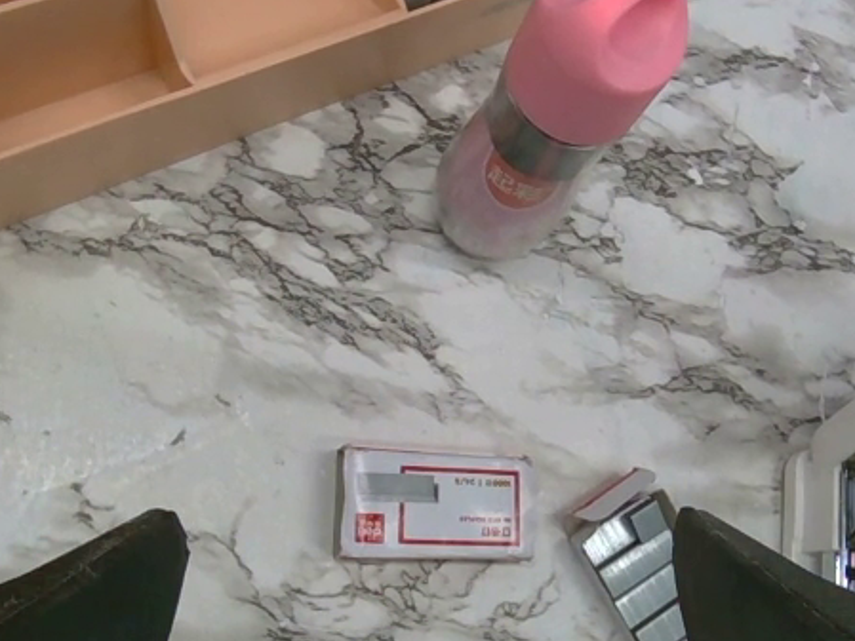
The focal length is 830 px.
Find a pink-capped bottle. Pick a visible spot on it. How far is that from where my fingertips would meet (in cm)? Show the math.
Where the fingertips would meet: at (426, 530), depth ≈ 14.9 cm
Pink-capped bottle: at (602, 40), depth ≈ 20.1 cm
Ahead = object depth - fingertip depth = 20.1 - 14.9 = 5.2 cm
Right of the fingertips ≈ 4.1 cm
Down from the fingertips ≈ -11.3 cm
Total distance = sqrt(ahead^2 + right^2 + down^2) = sqrt(5.2^2 + 4.1^2 + (-11.3)^2) = 13.1 cm
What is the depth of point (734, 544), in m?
0.121
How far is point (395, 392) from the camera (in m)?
0.306
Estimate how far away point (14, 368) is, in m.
0.272
